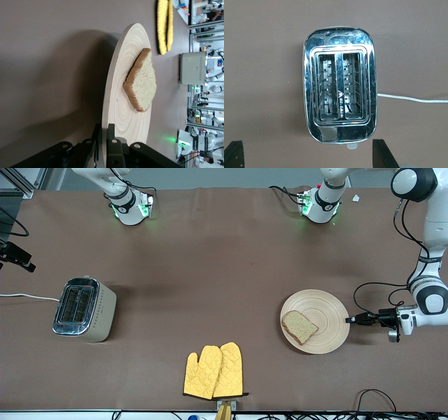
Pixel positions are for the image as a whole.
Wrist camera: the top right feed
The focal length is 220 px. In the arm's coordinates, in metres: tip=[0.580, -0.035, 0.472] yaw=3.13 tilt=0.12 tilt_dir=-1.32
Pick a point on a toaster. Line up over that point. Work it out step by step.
Toaster: at (340, 85)
Spot straight below the gripper: (320, 92)
Offset right in the picture ≈ 0.041 m
Offset up in the picture ≈ 0.015 m
Picture right, in the arm's axes = (cos(yaw), sin(yaw)) = (cos(3.13), sin(3.13)) = (-1.000, 0.012)
Picture up, in the arm's axes = (-sin(yaw), cos(yaw)) = (-0.012, -1.000)
Move = offset right × picture right + offset up × picture up = 0.041 × (-1.000, 0.012) + 0.015 × (-0.012, -1.000) = (-0.041, -0.015) m
Goal = tip + move = (0.580, -0.035) + (-0.041, -0.015) = (0.539, -0.050) m
Length of the move = √((-0.041)² + (-0.015)²) = 0.044 m
Lined up already (within 0.02 m)? 0.044 ≥ 0.02, so no
